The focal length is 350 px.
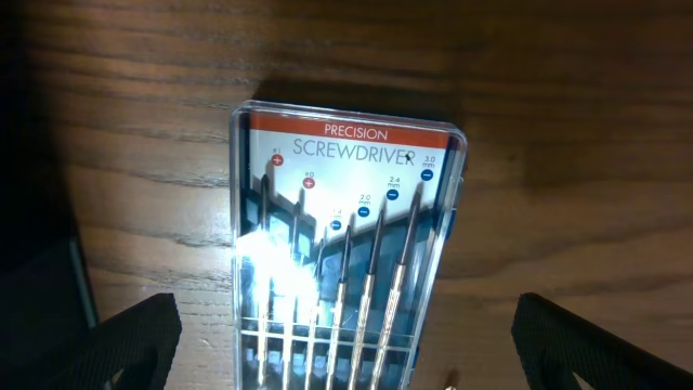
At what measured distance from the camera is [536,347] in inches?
3.30

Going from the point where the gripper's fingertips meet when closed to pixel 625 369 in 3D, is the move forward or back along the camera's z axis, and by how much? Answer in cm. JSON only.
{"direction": "back", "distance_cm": 3.4}

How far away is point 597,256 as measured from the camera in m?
0.134

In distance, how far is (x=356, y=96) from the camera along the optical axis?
11.4 centimetres

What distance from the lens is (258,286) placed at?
137mm

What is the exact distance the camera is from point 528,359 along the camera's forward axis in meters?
0.088

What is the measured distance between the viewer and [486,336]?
151mm

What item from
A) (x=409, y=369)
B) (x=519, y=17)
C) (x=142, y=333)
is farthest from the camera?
(x=409, y=369)

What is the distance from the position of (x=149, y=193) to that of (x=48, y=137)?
3.9 cm

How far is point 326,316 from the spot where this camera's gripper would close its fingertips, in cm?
4.9

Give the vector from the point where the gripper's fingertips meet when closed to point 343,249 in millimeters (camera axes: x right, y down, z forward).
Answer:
(0, -14, 35)

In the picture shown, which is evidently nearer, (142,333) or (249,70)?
(142,333)

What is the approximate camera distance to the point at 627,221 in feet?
0.419

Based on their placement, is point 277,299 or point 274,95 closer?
point 274,95

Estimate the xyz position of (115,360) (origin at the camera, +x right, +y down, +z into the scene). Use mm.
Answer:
(-46, 33, 70)

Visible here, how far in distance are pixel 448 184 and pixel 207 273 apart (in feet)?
0.331

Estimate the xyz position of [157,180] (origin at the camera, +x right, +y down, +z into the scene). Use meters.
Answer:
(-0.068, -0.005, 0.128)

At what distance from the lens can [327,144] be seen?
0.383 feet

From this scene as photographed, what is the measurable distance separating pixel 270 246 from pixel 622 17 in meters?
0.134

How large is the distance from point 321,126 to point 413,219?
0.150ft

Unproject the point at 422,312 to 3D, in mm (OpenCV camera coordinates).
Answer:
(31, 47, 138)

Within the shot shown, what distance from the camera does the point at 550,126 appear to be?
116 millimetres

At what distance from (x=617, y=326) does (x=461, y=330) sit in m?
0.065

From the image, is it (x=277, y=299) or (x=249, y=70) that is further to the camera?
(x=277, y=299)

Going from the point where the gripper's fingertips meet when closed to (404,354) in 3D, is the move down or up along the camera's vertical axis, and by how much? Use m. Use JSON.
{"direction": "down", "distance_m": 0.032}

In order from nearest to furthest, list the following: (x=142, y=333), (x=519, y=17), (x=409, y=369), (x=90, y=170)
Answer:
(x=142, y=333), (x=519, y=17), (x=90, y=170), (x=409, y=369)
